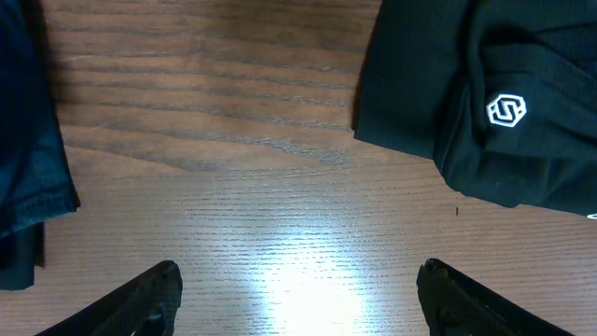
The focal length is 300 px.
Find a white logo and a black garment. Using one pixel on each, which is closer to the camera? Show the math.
White logo: pixel (506, 107), depth ~ 15.7 cm
Black garment: pixel (463, 51), depth ~ 18.0 cm
Compare the depths: 15.7 < 18.0
Answer: white logo
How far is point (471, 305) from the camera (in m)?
0.068
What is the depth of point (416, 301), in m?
0.219
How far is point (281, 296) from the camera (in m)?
0.212
